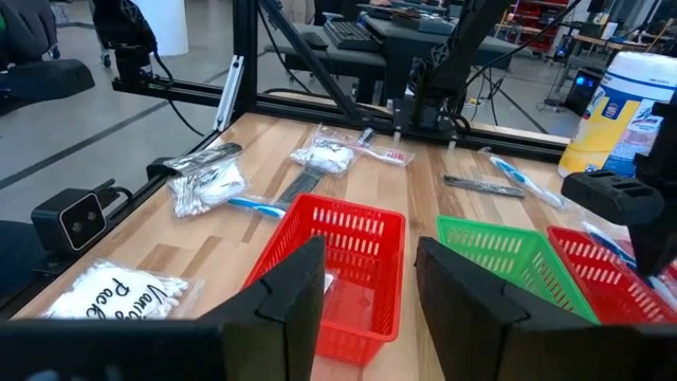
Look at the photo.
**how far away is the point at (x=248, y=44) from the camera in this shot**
Approximately 623 mm.

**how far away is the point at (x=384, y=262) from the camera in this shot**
Approximately 347 mm.

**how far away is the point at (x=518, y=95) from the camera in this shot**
Approximately 4422 mm.

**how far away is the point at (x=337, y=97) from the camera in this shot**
Approximately 656 mm.

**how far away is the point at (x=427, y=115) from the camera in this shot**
Approximately 659 mm.

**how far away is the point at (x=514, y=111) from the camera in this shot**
Approximately 3847 mm.

